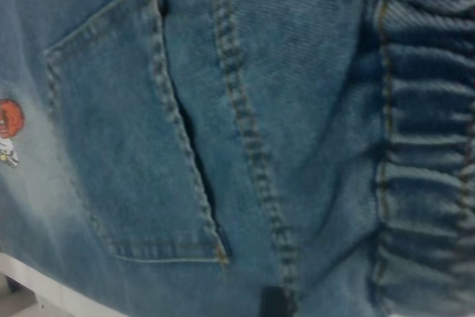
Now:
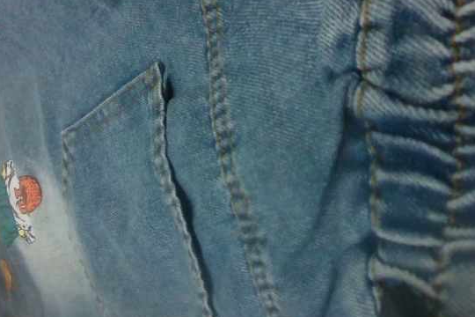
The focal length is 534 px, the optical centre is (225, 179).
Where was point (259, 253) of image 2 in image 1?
[264, 167]
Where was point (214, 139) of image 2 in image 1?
[218, 57]
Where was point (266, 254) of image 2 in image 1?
[270, 169]
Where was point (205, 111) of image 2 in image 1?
[209, 28]
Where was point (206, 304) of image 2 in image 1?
[209, 216]
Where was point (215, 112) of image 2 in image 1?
[221, 29]
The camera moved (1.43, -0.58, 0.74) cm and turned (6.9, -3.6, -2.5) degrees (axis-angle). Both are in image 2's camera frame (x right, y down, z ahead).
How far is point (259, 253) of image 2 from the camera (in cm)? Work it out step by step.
Match in image 1: (264, 167)
Lens distortion: small
Without the rotation = (264, 167) rotated by (-6.9, 3.6, 2.5) degrees = (297, 234)
Shift in x = 297 - 259 = 38 px
Pixels from centre = 297 - 225 = 72 px
Depth = (focal length × move right - pixels from centre × move ahead) / shift = (534 × 1.43 - 72 × 0.74) / 38 = (763.62 - 53.28) / 38 = 710.34 / 38 = 18.7 cm
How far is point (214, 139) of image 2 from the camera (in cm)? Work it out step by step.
Match in image 1: (218, 57)
Lens distortion: small
Without the rotation = (218, 57) rotated by (-6.9, 3.6, 2.5) degrees = (255, 124)
Shift in x = 255 - 214 = 41 px
Pixels from centre = 255 - 225 = 30 px
Depth = (focal length × move right - pixels from centre × move ahead) / shift = (534 × 1.43 - 30 × 0.74) / 41 = (763.62 - 22.2) / 41 = 741.42 / 41 = 18.1 cm
